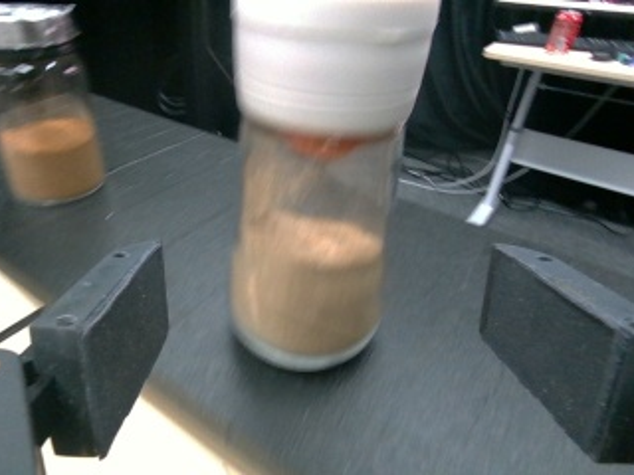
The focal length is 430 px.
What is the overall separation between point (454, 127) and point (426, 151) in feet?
0.598

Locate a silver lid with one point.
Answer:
[18,28]

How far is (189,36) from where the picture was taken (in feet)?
5.338

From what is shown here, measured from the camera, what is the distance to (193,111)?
70.52 inches

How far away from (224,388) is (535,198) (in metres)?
2.291

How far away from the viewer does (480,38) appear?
195.8cm

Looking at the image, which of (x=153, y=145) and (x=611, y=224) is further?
(x=611, y=224)

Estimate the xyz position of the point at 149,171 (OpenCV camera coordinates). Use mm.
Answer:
(-179, -71, 447)

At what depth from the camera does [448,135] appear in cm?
221.1

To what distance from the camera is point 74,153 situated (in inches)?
14.45

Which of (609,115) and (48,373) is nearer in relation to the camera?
(48,373)

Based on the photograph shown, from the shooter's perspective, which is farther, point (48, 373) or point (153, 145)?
point (153, 145)

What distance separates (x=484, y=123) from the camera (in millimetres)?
2132

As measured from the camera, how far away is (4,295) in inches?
18.55

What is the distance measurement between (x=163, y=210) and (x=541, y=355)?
1.174ft

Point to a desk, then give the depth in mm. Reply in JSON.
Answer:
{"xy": [597, 68], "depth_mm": 1535}

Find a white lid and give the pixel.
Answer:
[331, 66]

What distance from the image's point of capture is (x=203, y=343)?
0.271 meters

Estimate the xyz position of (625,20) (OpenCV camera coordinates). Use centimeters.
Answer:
(114.0, -80.7, 168.3)

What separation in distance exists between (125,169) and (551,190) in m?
2.210
